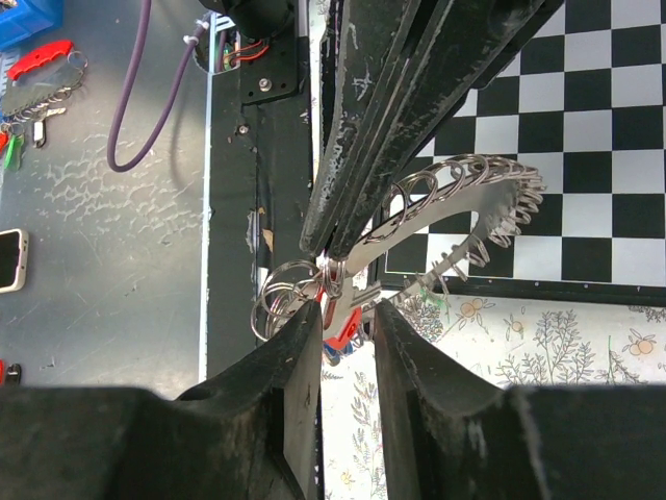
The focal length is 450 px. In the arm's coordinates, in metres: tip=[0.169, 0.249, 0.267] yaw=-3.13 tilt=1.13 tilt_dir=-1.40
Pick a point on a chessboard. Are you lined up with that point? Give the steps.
Chessboard: pixel (632, 104)
Where the gripper would land if lowered vertically: (444, 339)
Gap right in the image: about 0.161 m
Gap up in the image: about 0.180 m
Image right, in the arm's axes = (cos(yaw), sin(yaw)) = (cos(-3.13), sin(-3.13)) = (-1.000, -0.012)
Image up, in the arm's axes = (-sin(yaw), cos(yaw)) = (0.012, -1.000)
Move = gap right * image right + gap up * image up = 0.161 * (-1.000, -0.012) + 0.180 * (0.012, -1.000) = (-0.159, -0.182) m
Goal = tip + move = (0.169, 0.249) + (-0.159, -0.182) = (0.010, 0.067) m
Distance to move = sqrt((-0.159)^2 + (-0.182)^2) = 0.242 m
Lined up (within 0.02 m)? 0.242 >= 0.02, so no
